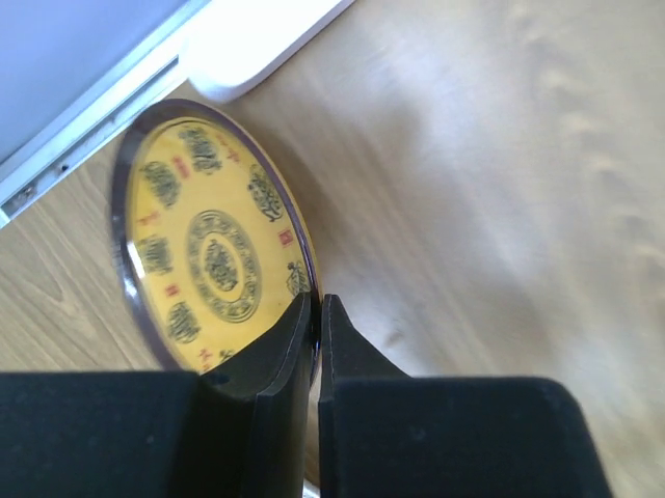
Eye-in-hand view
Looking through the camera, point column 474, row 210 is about 0.204 m away.
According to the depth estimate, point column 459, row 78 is 0.187 m from the camera.
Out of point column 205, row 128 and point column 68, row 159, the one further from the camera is point column 68, row 159.
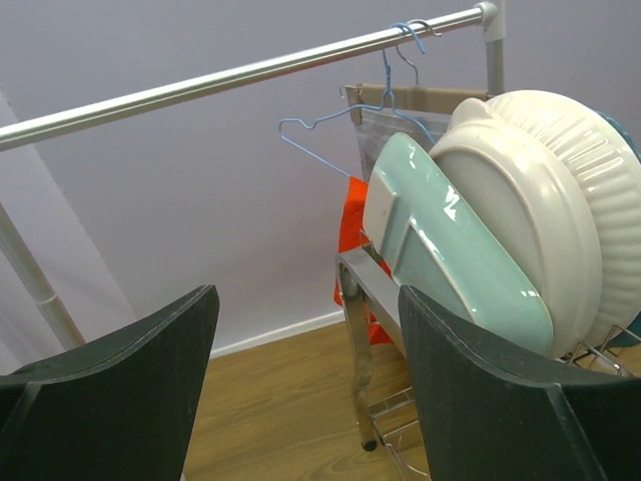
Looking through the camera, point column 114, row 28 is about 0.555 m away.
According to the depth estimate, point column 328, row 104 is 0.679 m from the camera.
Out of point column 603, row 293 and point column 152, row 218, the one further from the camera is point column 152, row 218.
